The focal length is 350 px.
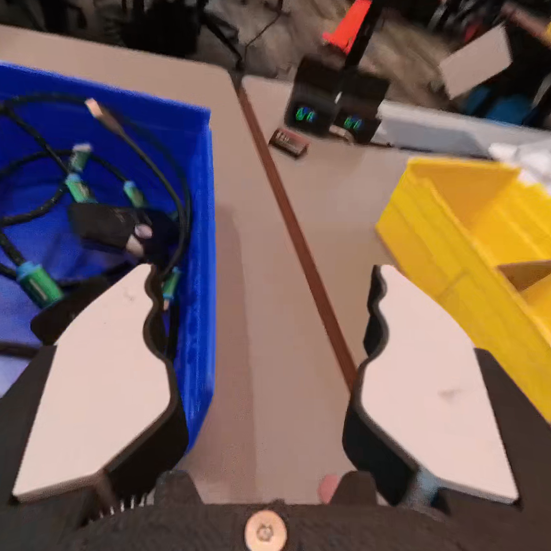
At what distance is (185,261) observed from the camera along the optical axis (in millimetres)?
296

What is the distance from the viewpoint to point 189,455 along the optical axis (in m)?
0.25

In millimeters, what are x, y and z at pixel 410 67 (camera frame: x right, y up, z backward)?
(1254, 1931, -3412)

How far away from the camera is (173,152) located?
0.36 m

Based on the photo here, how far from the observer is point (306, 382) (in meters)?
0.31

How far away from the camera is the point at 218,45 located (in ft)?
7.78

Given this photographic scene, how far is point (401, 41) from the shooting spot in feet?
12.60

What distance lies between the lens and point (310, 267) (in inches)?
15.92

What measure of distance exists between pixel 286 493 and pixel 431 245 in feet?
0.95

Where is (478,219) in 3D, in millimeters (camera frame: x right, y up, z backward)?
(304, 83, -546)

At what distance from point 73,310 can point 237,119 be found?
0.42m

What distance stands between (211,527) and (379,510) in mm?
25

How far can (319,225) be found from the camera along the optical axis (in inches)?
17.98

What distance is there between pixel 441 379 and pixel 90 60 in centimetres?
63.6

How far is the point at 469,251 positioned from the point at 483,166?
0.18 meters

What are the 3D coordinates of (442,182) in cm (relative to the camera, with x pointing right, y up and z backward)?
(21.2, 11.8, -46.4)

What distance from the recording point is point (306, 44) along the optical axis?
2.94 m

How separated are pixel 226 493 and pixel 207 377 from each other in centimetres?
11.5
